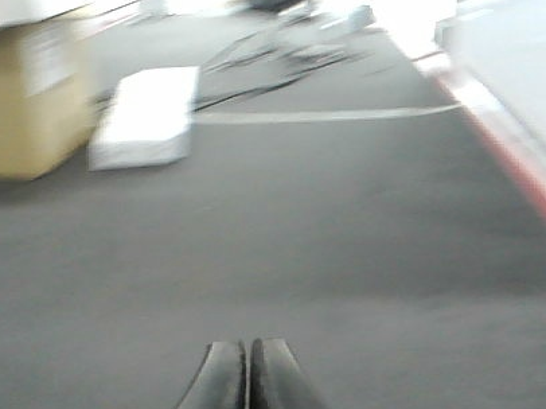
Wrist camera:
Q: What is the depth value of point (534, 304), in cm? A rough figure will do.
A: Looks like 67cm.
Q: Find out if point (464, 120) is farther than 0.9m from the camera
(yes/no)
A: Yes.
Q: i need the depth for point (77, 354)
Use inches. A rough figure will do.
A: Estimated at 24in.
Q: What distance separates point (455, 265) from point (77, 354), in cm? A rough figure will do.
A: My estimate is 42cm.
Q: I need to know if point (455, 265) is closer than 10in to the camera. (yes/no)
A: No.
